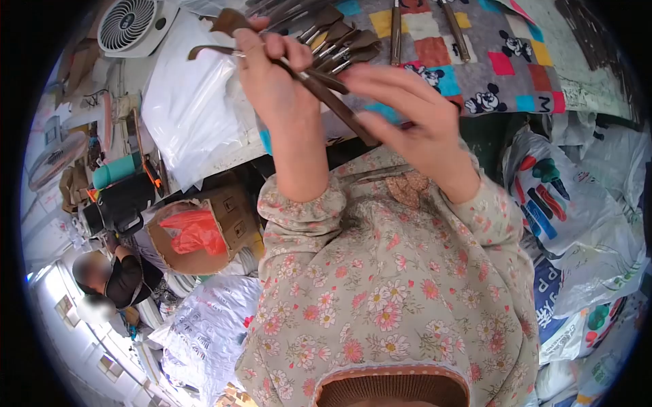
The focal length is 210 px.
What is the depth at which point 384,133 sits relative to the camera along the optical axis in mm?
161

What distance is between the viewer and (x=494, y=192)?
7.75 inches

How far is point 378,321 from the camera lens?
125 millimetres

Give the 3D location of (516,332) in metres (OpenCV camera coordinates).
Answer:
(0.162, 0.112, 0.095)

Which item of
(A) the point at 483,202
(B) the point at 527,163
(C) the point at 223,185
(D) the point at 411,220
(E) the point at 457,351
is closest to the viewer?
(E) the point at 457,351

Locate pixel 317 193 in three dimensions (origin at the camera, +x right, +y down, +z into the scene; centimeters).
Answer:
(-1.1, -1.3, 25.7)

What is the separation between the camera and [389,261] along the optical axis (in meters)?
0.167

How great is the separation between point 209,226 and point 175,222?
0.576 feet

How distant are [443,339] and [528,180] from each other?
0.563 metres

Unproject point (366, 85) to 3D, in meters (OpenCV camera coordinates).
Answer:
(0.029, -0.092, 0.141)

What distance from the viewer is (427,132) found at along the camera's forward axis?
140 mm

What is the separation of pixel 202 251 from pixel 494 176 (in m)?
1.171

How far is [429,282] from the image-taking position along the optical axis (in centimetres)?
14.3

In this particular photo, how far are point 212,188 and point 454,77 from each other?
2.526 feet

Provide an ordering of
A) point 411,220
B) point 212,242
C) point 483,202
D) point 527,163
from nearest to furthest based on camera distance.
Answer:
point 483,202, point 411,220, point 527,163, point 212,242

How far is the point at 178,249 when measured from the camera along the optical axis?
25.70 inches

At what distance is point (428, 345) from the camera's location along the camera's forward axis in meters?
0.100

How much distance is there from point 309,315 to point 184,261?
855 mm

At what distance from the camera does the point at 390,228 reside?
20.1 centimetres

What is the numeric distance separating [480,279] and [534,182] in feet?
1.525

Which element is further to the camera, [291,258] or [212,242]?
[212,242]

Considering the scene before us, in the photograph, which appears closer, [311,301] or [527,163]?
[311,301]

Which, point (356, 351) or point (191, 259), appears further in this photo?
point (191, 259)
